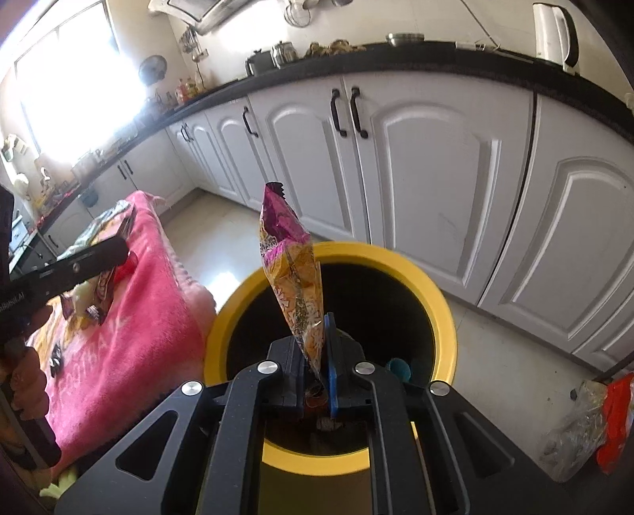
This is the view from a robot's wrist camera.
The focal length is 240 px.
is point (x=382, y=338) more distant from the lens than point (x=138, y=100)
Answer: no
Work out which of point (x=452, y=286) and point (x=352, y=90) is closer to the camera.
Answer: Point (x=352, y=90) is nearer the lens.
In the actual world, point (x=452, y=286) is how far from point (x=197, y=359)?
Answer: About 673 mm.
